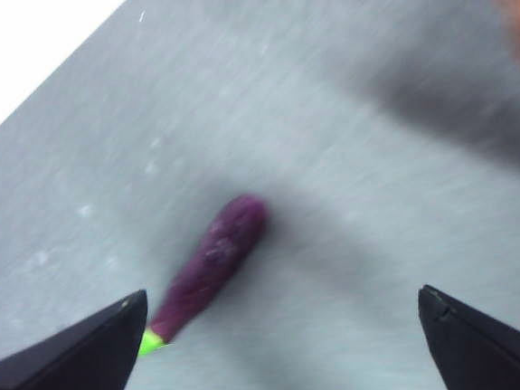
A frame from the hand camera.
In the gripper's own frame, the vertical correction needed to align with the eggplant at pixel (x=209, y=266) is 0.088 m down.
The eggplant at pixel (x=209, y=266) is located 0.223 m from the end effector's fingertips.
